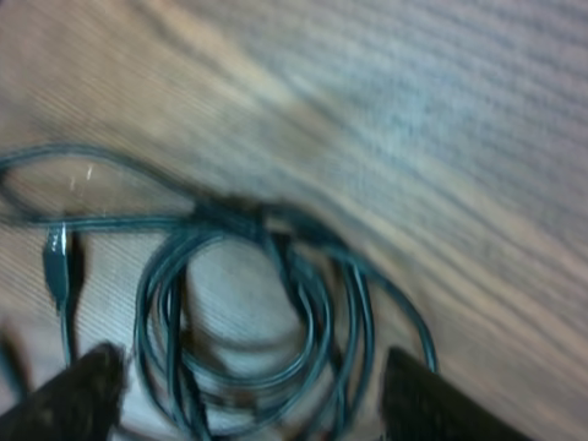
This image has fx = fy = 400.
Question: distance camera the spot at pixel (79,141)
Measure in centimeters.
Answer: It's about 17.9 centimeters away.

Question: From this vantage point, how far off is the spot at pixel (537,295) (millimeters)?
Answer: Estimated at 183 millimeters.

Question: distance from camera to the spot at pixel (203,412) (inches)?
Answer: Somewhere near 7.7 inches.

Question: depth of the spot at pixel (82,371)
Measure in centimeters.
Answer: 7.2 centimeters or so.

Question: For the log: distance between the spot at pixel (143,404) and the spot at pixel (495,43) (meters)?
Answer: Roughly 0.233 meters.

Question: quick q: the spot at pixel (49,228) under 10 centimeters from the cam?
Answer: No.

